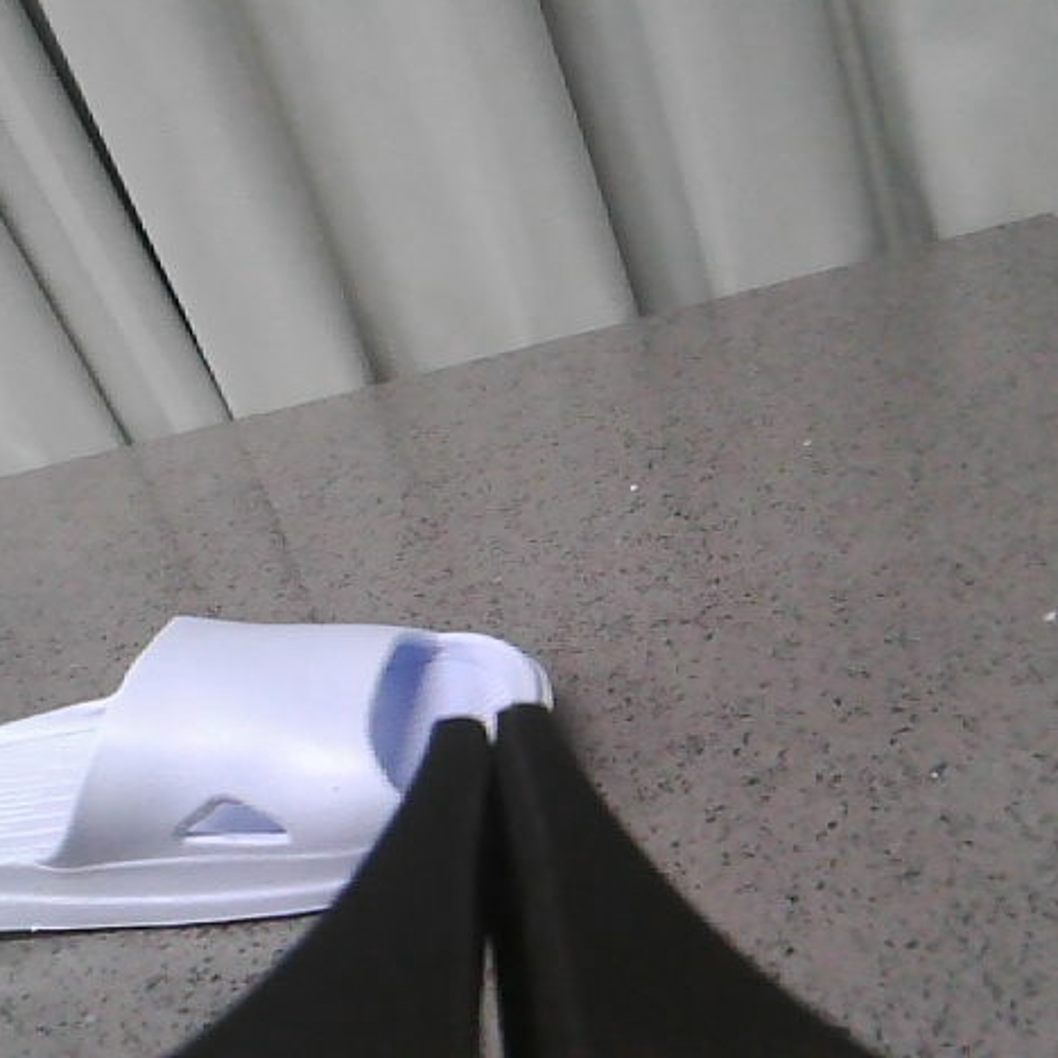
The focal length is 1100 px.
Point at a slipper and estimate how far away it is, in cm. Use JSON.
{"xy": [227, 787], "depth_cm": 30.2}
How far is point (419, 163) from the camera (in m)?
0.64
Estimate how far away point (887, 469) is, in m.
0.42
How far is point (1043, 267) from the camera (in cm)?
54.3
